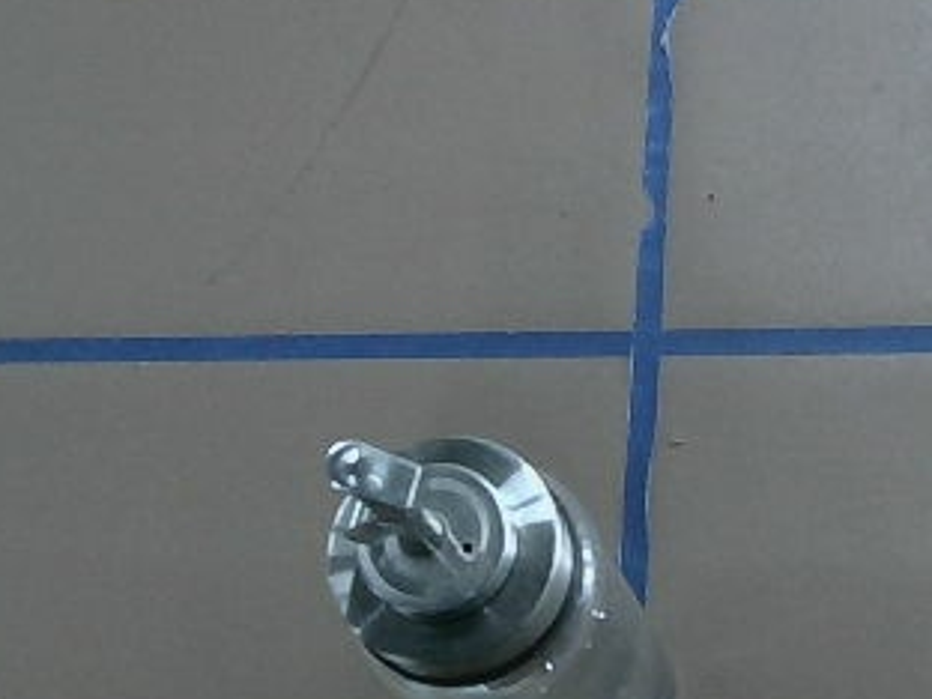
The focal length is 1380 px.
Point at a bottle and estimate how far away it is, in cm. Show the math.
Position in the image: (491, 610)
Endpoints: (376, 674), (602, 545)
Span in the image = sqrt((602 - 376)**2 + (674 - 545)**2) = 260 px
Actual span ~ 5.7 cm
Distance from the camera = focal length * actual span / span in the image = 1380 * 5.7 / 260 = 30.3 cm
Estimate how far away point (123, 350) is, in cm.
51.4
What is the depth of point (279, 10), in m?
0.560
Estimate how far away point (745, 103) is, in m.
0.515
